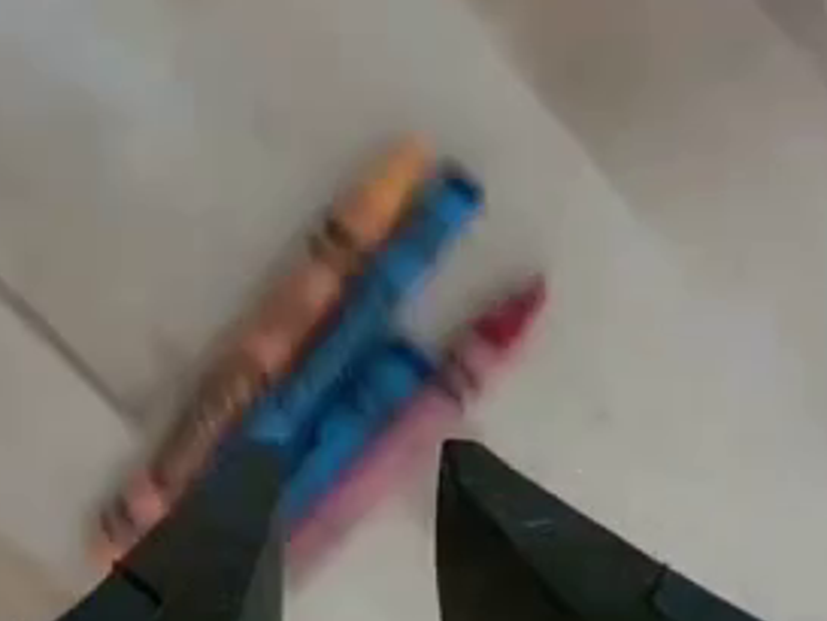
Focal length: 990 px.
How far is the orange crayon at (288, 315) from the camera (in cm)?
17.3
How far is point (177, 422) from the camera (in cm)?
17.3
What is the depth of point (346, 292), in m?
0.16
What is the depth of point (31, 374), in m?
0.17
